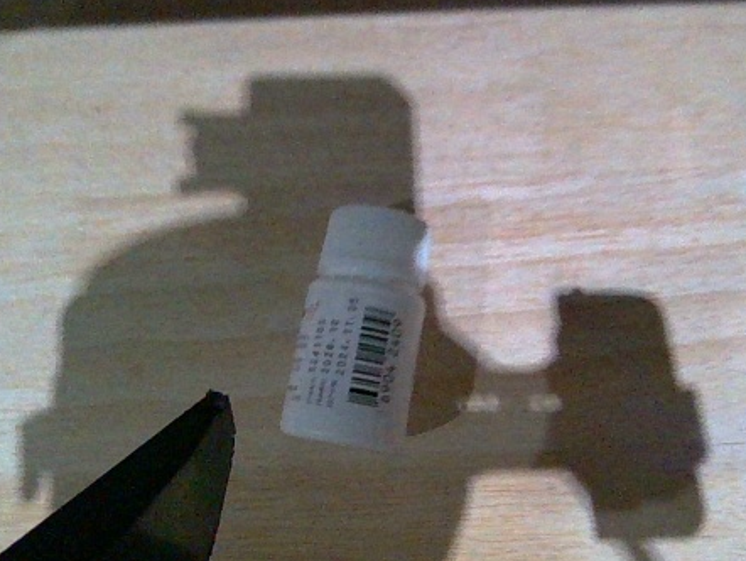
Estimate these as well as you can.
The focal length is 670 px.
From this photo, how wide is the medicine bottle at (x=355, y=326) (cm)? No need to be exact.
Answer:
Maybe 3 cm.
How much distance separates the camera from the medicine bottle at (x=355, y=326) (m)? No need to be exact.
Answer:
I'd estimate 0.15 m.
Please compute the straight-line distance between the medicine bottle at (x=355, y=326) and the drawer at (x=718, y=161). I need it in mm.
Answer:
Approximately 119 mm.
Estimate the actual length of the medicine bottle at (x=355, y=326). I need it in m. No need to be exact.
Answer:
Maybe 0.06 m.
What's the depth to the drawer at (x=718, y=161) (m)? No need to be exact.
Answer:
0.20 m.
